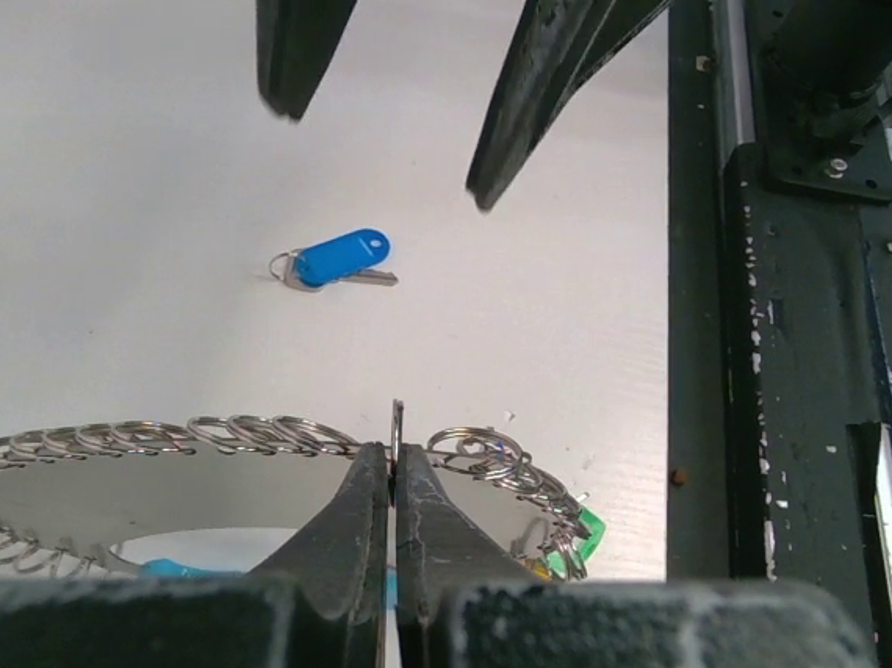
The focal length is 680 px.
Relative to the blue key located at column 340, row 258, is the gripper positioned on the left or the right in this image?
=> right
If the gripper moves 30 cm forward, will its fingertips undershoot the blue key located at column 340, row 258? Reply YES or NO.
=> NO
